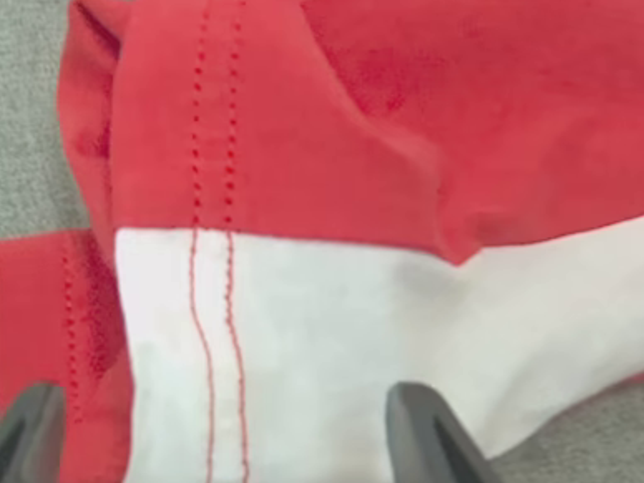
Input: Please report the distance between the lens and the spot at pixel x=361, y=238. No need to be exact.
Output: 116 millimetres.
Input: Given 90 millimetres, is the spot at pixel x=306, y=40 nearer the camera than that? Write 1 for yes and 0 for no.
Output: 0
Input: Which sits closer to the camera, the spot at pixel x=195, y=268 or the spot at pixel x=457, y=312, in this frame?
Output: The spot at pixel x=195, y=268.
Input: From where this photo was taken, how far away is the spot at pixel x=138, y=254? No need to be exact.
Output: 109 millimetres.
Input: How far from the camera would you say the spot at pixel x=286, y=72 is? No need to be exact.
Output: 117 millimetres.
